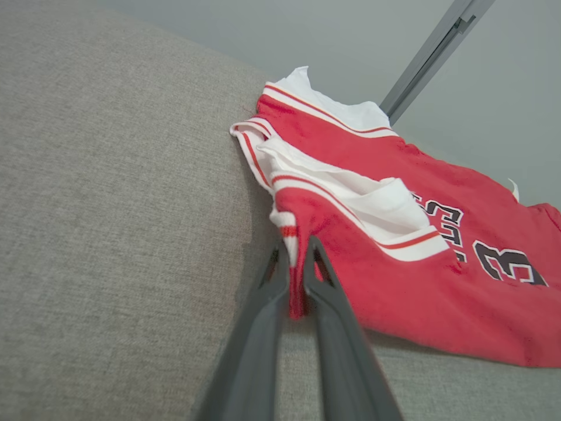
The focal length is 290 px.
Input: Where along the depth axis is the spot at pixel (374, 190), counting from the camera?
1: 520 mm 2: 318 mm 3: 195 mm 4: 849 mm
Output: 3: 195 mm
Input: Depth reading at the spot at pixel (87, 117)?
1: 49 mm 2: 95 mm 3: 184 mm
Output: 3: 184 mm
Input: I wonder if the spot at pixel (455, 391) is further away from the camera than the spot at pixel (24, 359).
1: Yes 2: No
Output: 1: Yes
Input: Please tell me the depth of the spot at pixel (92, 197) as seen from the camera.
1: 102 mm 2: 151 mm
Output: 2: 151 mm
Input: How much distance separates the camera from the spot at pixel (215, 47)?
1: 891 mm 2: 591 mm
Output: 2: 591 mm
